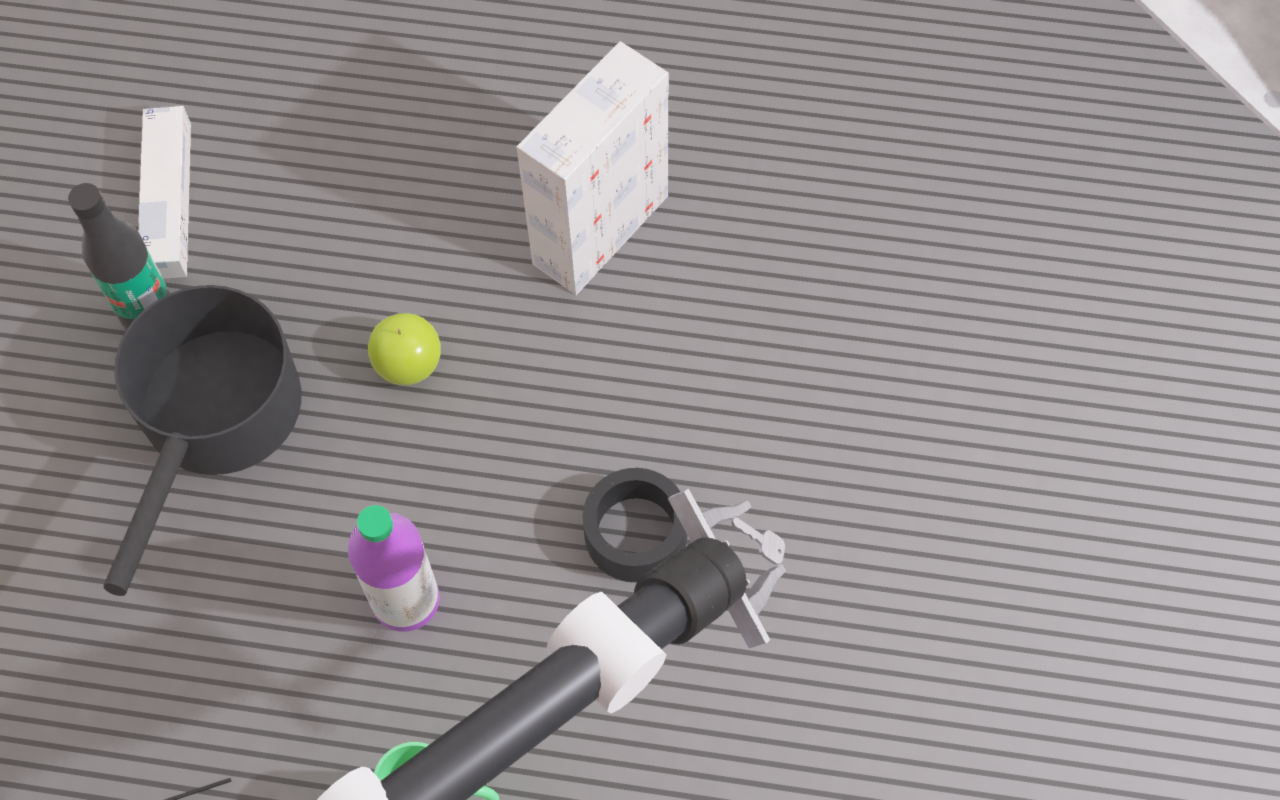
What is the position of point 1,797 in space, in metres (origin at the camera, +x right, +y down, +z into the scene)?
(-0.599, 0.373, 1.696)

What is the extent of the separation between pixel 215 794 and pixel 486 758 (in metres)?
0.568

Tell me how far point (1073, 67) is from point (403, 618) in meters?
0.971

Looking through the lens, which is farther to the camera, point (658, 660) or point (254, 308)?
point (254, 308)

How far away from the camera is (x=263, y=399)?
6.118 ft

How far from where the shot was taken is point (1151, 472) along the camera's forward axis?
1.821m

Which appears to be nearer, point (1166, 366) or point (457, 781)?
point (457, 781)

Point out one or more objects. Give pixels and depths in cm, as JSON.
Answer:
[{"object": "key", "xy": [766, 540], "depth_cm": 146.1}]

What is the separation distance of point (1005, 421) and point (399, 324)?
62.5 cm

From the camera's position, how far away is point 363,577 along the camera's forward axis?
163.4 centimetres

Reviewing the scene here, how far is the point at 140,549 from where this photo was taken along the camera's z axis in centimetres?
168.1

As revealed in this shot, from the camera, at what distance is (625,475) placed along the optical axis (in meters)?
1.775

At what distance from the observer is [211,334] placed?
1.898 meters

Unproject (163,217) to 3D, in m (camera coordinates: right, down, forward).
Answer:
(-0.507, -0.194, 1.923)

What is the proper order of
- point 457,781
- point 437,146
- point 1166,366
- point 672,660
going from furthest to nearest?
point 437,146 → point 1166,366 → point 672,660 → point 457,781

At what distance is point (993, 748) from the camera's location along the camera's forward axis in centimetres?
170.3

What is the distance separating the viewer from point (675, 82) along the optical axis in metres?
2.031

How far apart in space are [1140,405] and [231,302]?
0.935 metres
